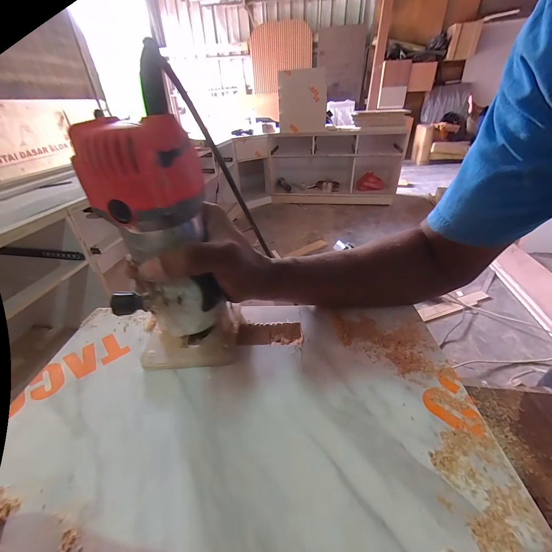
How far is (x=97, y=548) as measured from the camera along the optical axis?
0.500 ft

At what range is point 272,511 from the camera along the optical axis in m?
0.162

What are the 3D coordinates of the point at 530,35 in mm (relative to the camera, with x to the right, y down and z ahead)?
(177, -167, 182)

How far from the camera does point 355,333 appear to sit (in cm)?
27.7

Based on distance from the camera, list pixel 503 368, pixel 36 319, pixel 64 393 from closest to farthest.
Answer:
pixel 64 393
pixel 503 368
pixel 36 319

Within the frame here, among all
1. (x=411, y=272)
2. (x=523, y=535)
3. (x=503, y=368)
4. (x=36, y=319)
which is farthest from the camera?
(x=36, y=319)

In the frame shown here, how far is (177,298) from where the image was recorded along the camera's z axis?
0.698ft

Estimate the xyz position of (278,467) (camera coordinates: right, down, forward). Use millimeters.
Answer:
(2, 133, 182)

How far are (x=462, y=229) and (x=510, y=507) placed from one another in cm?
22.1

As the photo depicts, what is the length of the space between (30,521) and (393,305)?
0.351 metres

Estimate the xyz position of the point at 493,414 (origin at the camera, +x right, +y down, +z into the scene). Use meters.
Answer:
(0.189, 0.120, 0.227)

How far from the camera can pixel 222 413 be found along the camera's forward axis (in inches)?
8.30

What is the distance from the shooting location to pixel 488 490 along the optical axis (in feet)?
0.543

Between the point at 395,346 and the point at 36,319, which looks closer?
the point at 395,346

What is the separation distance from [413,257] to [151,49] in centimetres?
29.7

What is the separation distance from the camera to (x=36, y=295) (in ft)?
3.259

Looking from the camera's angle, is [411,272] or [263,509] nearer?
[263,509]

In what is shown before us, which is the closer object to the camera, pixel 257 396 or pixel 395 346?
pixel 257 396

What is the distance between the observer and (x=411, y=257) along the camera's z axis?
0.960 ft

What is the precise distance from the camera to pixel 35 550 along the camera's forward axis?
15.2cm

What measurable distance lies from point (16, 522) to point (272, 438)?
0.546 feet

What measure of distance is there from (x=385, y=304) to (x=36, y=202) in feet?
5.053

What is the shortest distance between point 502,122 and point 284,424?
0.307 m
